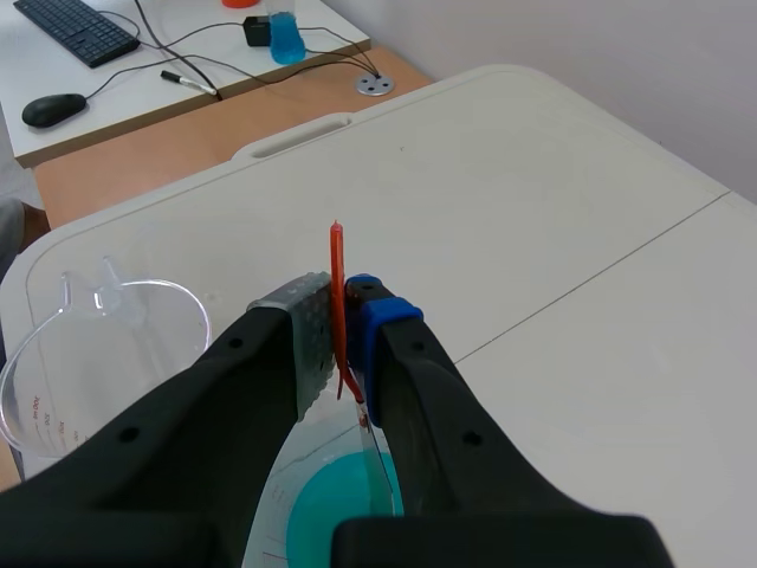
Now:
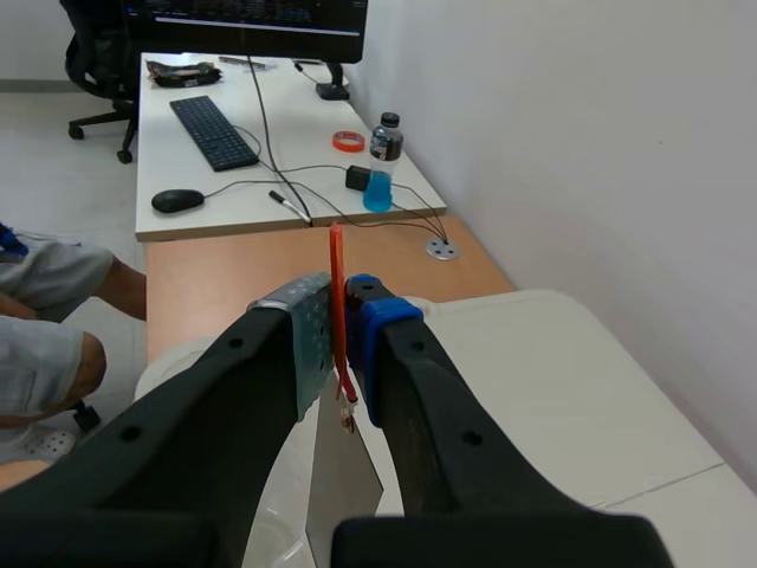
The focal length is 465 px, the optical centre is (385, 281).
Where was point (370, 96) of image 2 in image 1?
out of view
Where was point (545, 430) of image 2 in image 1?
[517, 210]
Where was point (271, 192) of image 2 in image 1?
[163, 73]
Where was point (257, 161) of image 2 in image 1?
[138, 43]
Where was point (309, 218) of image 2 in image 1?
[214, 90]
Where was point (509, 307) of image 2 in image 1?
[448, 93]
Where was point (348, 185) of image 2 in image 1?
[250, 43]
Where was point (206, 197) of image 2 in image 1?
[88, 98]
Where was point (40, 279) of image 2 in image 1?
out of view
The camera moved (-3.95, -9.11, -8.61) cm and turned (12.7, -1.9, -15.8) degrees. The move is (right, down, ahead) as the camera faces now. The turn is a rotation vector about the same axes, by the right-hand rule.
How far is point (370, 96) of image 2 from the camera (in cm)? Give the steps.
Match in image 1: out of view, so can't triangulate
Estimated depth ≈ 153.7 cm
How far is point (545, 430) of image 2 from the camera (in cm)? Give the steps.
Match in image 1: (517, 210)
Lens distortion: small
Without the rotation = (517, 210) rotated by (-12.7, 1.9, 15.8) degrees = (534, 353)
Parallax in y = 353 - 430 = -77 px
Pixels from centre = 353 - 281 = 72 px
Depth = (focal length · move down - pixels from centre · move ahead) / parallax = (465 · (-9.11) - 72 · (-8.61)) / (-77) = (-4236.15 - (-619.92)) / (-77) = -3616.23 / (-77) = 47.0 cm
